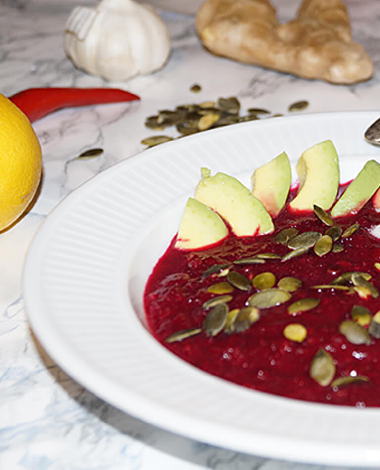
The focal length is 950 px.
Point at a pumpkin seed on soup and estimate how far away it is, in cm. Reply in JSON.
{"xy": [268, 298], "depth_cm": 30.5}
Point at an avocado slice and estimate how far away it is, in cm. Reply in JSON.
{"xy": [234, 205], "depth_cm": 34.9}
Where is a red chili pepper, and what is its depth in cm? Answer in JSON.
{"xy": [65, 99], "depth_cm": 46.8}
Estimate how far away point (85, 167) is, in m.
0.43
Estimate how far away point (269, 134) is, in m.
0.39
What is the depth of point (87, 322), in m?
0.29
